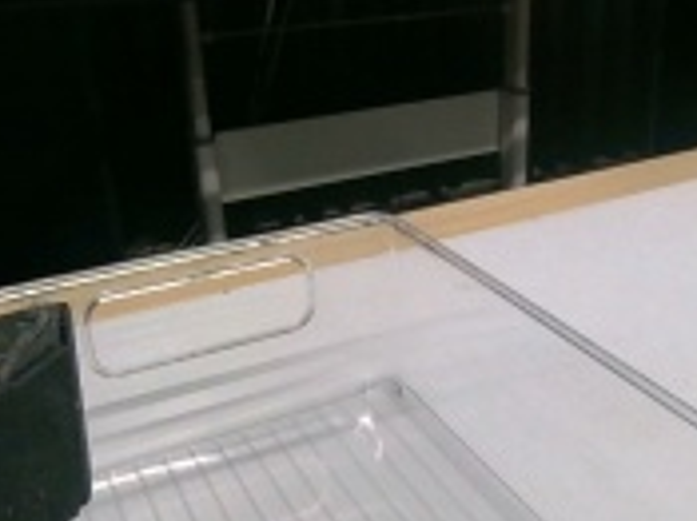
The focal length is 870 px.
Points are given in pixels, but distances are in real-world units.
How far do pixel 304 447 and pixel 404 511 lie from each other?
0.185ft

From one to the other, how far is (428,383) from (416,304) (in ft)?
0.255

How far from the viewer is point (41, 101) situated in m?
1.412

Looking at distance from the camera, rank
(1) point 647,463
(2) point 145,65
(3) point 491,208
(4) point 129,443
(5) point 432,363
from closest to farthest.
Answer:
(1) point 647,463, (4) point 129,443, (5) point 432,363, (3) point 491,208, (2) point 145,65

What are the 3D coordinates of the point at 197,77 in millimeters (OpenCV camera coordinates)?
(-288, -355, 1723)

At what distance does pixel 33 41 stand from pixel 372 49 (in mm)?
851

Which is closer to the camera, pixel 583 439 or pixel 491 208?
pixel 583 439

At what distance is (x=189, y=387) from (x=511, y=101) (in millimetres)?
1803

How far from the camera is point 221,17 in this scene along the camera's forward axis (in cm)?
188.1

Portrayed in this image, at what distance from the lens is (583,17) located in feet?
7.867

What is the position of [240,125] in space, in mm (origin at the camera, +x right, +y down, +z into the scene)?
(-238, -306, 2005)

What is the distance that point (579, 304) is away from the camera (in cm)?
44.1

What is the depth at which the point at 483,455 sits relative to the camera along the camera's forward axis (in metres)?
0.332

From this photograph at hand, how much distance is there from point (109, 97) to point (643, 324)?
4.449ft

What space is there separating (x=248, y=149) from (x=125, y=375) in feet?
5.407

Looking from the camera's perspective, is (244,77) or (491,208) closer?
(491,208)

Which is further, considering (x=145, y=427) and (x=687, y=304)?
(x=687, y=304)

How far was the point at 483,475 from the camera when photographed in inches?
12.65

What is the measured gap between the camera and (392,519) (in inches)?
11.92

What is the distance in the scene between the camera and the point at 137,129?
1696 mm

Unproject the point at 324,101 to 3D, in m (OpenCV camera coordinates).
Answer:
(-0.049, -0.369, 2.034)

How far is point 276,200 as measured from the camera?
227.6cm

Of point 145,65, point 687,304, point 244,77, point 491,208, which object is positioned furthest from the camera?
point 244,77
